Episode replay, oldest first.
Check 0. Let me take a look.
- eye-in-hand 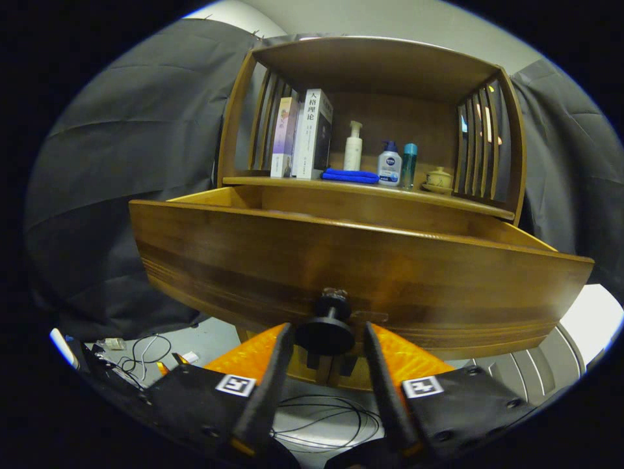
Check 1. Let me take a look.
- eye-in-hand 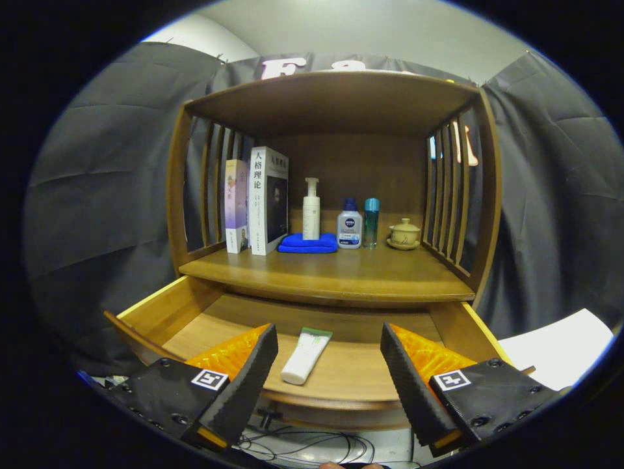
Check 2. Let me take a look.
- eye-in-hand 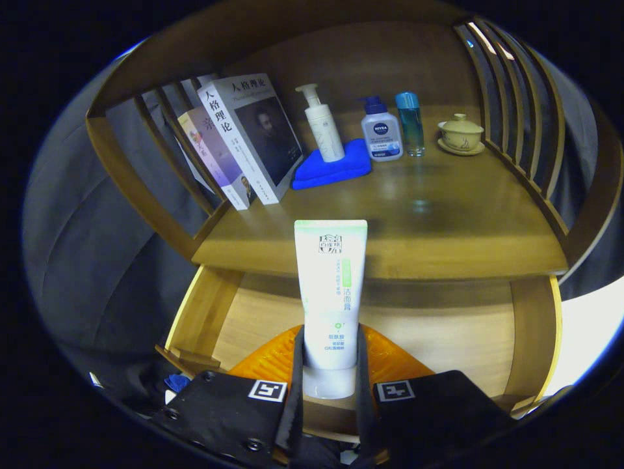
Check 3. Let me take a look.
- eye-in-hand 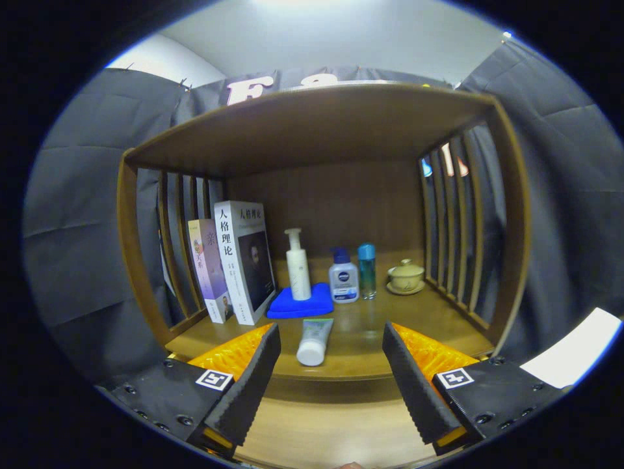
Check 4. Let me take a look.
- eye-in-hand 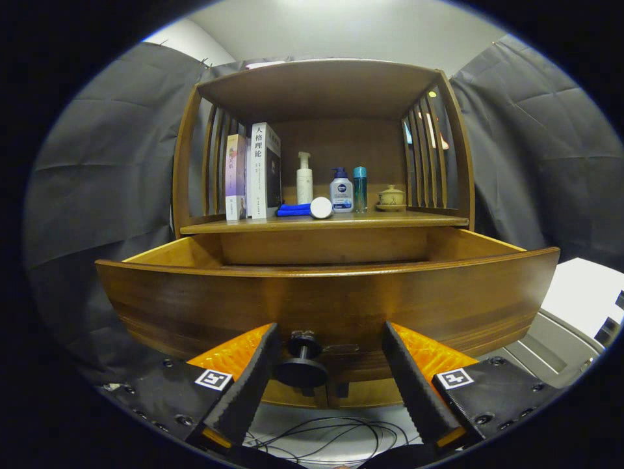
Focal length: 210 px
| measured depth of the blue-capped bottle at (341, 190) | 0.549 m |
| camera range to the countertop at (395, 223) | 0.311 m |
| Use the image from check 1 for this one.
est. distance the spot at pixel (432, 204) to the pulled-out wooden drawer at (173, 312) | 0.680 m |
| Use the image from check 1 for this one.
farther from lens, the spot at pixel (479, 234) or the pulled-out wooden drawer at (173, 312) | The pulled-out wooden drawer at (173, 312) |
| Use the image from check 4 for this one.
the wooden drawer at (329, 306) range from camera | 0.135 m |
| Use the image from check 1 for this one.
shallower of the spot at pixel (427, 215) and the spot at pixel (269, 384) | The spot at pixel (269, 384) |
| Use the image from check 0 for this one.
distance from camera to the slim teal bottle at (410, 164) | 0.497 m |
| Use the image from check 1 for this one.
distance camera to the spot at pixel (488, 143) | 0.202 m |
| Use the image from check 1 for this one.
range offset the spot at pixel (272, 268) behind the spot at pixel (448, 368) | 0.312 m |
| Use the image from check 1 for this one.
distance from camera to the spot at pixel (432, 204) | 0.517 m |
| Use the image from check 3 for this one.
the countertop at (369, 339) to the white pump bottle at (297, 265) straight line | 0.234 m |
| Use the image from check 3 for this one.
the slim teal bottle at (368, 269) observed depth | 0.438 m |
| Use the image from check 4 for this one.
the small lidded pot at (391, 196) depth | 0.553 m |
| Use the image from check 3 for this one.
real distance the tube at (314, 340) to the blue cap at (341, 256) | 0.219 m |
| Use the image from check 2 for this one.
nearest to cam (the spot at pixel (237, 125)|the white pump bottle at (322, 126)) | The spot at pixel (237, 125) |
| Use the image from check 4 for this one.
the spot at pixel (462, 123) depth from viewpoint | 0.266 m |
